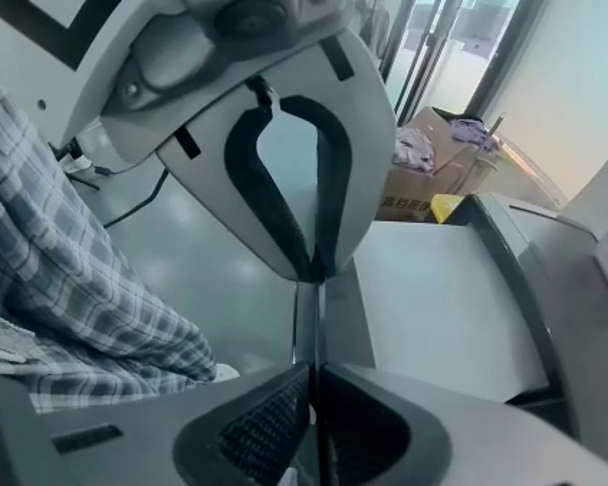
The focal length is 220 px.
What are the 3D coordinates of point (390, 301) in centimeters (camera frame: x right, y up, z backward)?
(6.2, -4.1, -14.5)

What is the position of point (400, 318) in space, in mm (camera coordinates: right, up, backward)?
(67, -52, -137)

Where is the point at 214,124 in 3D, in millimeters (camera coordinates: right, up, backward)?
(-45, 60, -101)

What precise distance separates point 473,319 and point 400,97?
283.1cm

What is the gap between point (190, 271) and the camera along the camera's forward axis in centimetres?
106.0

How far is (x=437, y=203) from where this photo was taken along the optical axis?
0.793 meters

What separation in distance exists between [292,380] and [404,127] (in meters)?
1.598

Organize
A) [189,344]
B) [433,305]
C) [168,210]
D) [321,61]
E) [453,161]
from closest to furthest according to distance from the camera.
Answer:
[321,61] < [433,305] < [189,344] < [453,161] < [168,210]

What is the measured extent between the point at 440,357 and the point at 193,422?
150 millimetres

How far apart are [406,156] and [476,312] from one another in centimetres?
102.2

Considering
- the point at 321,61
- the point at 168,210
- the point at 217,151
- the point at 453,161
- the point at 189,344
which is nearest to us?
the point at 321,61

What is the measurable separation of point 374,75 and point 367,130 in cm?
2.7

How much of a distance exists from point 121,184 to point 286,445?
77.55 inches

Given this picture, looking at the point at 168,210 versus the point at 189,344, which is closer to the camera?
the point at 189,344

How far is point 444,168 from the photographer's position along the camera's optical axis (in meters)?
0.962

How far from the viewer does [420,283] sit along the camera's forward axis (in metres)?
0.155

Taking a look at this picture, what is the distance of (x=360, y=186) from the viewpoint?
11.2 centimetres

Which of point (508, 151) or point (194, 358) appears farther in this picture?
point (508, 151)

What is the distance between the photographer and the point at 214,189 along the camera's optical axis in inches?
4.47

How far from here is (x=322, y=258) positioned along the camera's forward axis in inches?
5.11

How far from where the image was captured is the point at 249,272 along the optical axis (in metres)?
1.097

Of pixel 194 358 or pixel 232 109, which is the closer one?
pixel 232 109

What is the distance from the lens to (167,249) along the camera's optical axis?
1121 mm
